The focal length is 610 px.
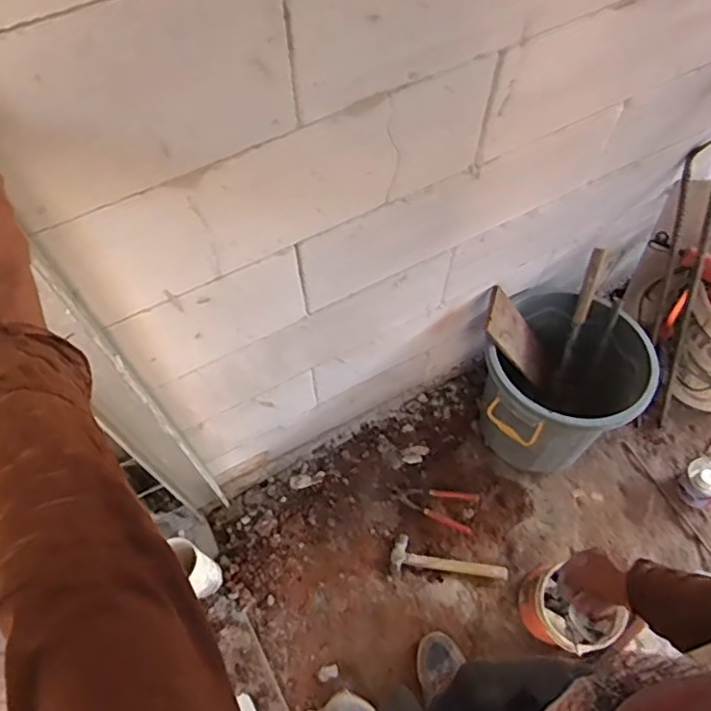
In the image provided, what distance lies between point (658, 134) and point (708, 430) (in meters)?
0.887

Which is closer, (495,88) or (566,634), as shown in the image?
(495,88)

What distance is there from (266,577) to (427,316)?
28.78 inches

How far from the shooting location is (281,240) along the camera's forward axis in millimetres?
843

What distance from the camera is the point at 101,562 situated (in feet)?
1.136

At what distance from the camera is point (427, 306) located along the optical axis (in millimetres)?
1290

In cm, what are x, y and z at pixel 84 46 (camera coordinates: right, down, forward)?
(-22.1, -25.2, 49.9)

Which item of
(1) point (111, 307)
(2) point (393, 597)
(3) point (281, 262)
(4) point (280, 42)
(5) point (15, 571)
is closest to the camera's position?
(5) point (15, 571)

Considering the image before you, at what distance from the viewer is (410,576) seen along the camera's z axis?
4.821 ft

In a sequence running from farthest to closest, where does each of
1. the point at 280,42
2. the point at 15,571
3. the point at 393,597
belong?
the point at 393,597
the point at 280,42
the point at 15,571

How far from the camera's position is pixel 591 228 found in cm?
135.5

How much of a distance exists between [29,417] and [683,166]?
1413 millimetres

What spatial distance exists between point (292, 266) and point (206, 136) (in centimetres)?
29.2

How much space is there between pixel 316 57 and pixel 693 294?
1212 mm

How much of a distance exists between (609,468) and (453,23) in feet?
4.249

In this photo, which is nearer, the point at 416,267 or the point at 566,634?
the point at 416,267

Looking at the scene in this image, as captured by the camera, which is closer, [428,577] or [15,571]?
[15,571]

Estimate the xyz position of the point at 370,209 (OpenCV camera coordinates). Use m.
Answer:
(0.022, -0.211, 0.884)

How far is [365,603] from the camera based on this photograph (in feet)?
4.708

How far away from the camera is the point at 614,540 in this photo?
1505mm

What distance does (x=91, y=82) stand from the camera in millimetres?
527

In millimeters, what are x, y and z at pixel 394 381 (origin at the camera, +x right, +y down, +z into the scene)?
(98, 64, 1535)

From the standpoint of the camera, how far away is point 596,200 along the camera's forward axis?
1.255 metres
